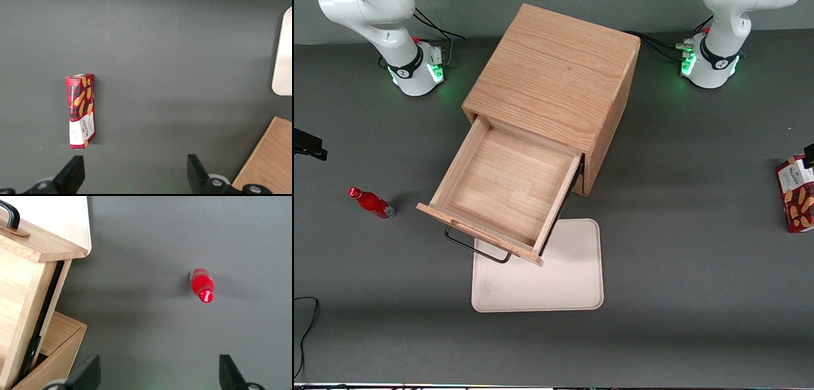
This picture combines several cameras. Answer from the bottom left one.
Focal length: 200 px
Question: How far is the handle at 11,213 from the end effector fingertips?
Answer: 12.3 inches

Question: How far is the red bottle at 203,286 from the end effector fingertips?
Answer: 11.3 inches

